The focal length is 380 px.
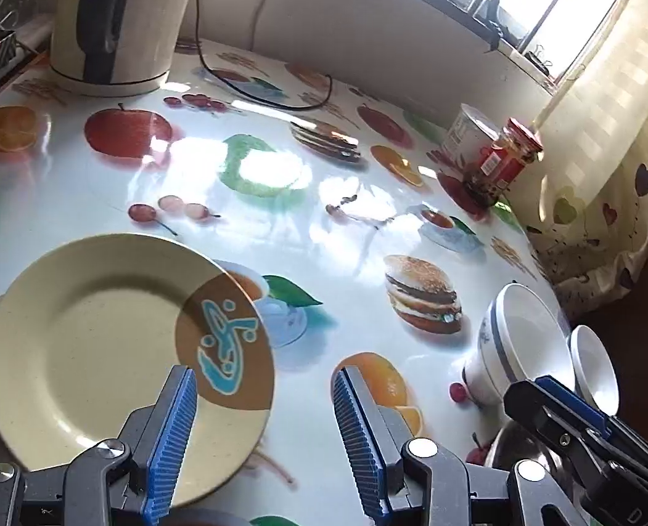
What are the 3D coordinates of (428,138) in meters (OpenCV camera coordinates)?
(0.186, -0.215, 0.618)

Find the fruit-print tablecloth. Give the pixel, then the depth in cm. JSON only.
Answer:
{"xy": [326, 210], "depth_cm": 34.9}

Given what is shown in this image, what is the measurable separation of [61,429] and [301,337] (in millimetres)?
162

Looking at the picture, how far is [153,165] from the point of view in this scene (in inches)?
11.14

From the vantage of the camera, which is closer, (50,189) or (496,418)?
(50,189)

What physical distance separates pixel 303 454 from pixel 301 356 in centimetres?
6.5

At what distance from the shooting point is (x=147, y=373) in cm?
16.8

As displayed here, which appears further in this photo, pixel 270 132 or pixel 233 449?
pixel 270 132

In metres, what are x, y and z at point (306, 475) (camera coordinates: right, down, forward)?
(-0.007, 0.124, 0.196)

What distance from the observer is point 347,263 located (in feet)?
1.05

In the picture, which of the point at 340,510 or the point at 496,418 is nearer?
the point at 340,510

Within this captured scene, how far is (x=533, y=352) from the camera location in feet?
0.97

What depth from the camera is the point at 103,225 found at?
22.9 cm

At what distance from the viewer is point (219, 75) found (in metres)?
0.43

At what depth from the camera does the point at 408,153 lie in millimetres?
529

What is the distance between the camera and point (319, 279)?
292 mm

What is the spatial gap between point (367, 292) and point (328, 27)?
0.47 m

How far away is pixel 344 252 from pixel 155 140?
0.645 ft

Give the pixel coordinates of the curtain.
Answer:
[635,125]
